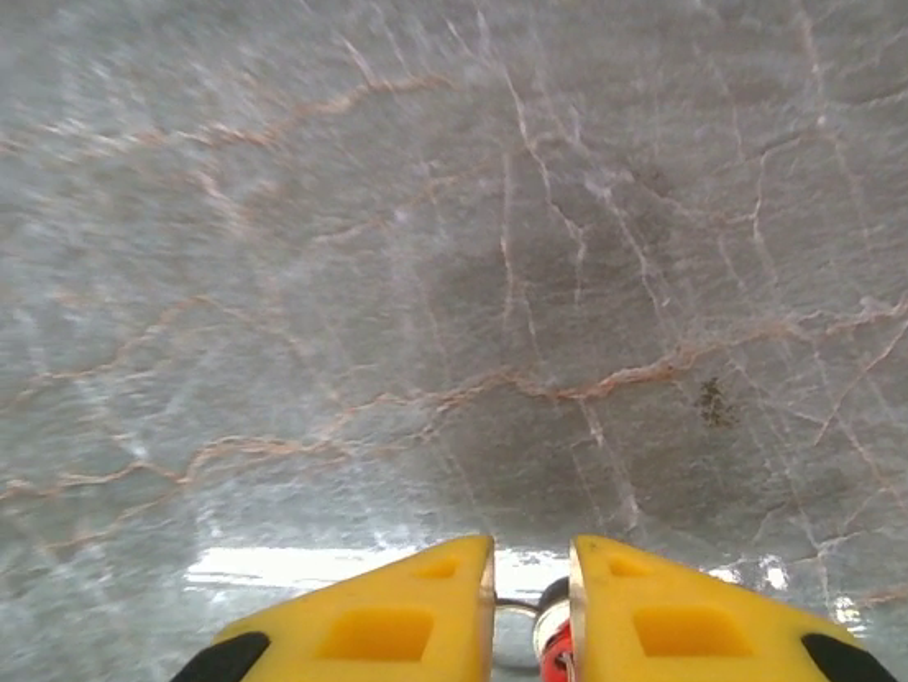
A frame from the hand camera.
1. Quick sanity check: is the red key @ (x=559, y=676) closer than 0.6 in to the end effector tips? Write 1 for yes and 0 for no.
0
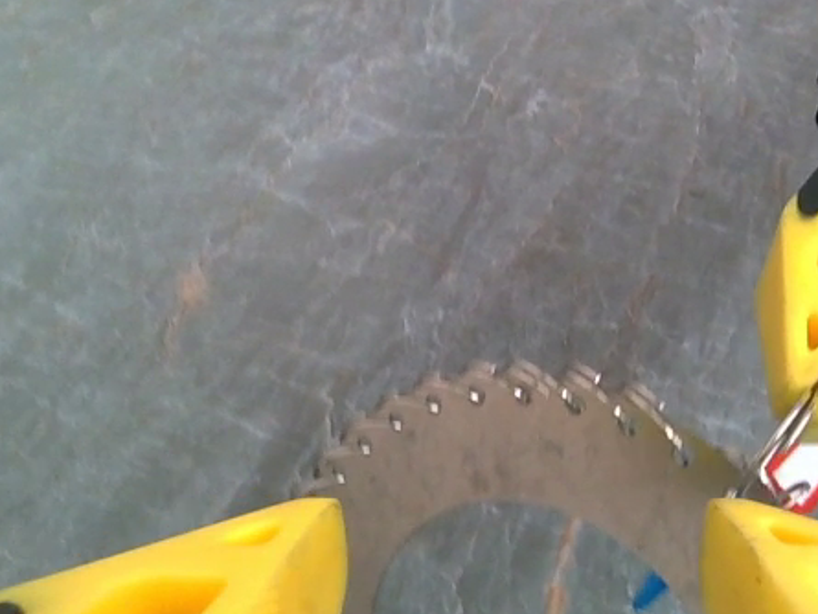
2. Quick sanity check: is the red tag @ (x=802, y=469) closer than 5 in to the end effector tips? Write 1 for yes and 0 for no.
0
